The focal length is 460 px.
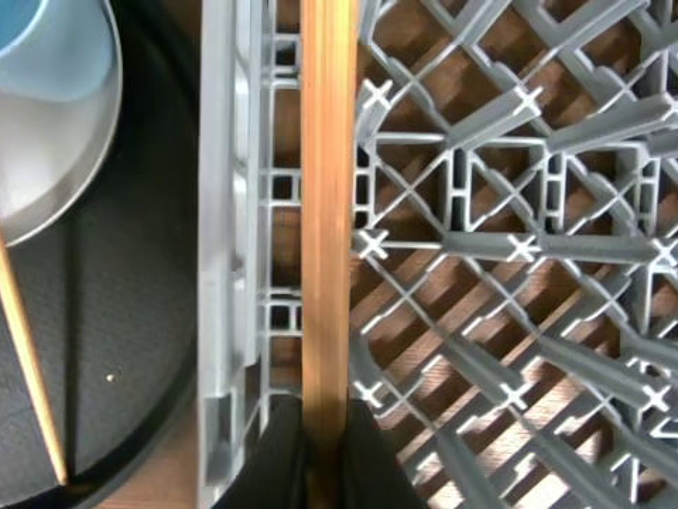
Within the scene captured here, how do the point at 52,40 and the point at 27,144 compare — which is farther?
the point at 27,144

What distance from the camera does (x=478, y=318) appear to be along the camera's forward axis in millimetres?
249

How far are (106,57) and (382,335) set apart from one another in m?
0.20

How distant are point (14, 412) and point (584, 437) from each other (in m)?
0.32

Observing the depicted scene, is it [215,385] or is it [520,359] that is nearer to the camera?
[215,385]

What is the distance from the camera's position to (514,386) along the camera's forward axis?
6.66 inches

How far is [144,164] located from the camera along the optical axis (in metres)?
0.24

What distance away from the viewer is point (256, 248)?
19.9 cm

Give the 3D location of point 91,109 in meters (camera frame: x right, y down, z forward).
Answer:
(-0.133, -0.078, 0.239)

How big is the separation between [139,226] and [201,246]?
0.11m

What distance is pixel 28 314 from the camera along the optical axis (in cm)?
24.6

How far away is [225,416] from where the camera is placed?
6.72 inches

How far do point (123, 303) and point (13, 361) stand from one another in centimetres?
7.1

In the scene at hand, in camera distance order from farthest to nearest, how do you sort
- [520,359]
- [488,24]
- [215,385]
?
[520,359], [488,24], [215,385]

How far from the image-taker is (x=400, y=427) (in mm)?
256

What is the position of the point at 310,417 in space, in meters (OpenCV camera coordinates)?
(-0.005, 0.029, 0.081)

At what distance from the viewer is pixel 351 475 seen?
7.0cm
